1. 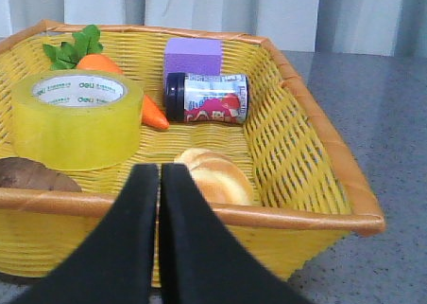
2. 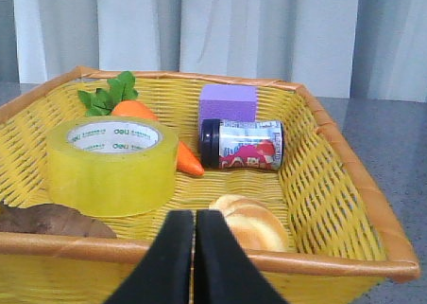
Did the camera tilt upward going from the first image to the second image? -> Yes.
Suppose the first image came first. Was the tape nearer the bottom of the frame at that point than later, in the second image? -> No.
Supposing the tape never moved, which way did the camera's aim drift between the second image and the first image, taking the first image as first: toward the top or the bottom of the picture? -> The top.
